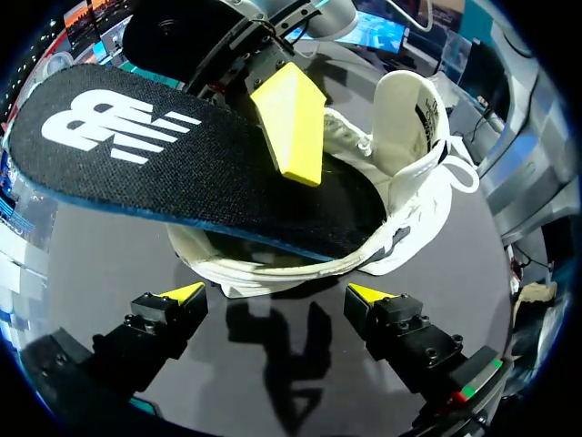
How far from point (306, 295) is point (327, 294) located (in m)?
0.022

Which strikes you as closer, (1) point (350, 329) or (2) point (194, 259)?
(2) point (194, 259)

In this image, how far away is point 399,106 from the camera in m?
0.086

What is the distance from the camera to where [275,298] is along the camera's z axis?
0.575 feet

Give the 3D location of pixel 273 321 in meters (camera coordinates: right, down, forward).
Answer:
(-0.010, 0.100, 0.165)

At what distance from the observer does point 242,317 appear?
16.7 centimetres

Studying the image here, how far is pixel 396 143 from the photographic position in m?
0.111

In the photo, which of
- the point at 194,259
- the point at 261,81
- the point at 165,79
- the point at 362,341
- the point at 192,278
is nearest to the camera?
the point at 261,81

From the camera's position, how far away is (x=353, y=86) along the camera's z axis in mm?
348

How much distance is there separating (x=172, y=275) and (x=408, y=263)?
0.885 feet

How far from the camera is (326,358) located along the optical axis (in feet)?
0.483

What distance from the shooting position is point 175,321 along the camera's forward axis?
0.217ft

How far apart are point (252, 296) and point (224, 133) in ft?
0.505

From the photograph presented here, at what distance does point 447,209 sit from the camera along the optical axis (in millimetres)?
157

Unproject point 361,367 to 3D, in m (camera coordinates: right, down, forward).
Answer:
(0.079, 0.153, 0.139)

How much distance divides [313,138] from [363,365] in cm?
20.7

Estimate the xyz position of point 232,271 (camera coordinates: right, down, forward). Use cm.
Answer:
(-2.9, 3.0, 10.2)

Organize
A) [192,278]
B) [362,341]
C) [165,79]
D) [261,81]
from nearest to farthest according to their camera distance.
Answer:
[261,81], [362,341], [192,278], [165,79]

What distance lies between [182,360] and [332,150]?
0.811 ft

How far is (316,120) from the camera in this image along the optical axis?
0.061 metres

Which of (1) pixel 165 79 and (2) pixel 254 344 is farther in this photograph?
(1) pixel 165 79

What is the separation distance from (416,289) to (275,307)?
160mm

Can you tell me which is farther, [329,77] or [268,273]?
[329,77]
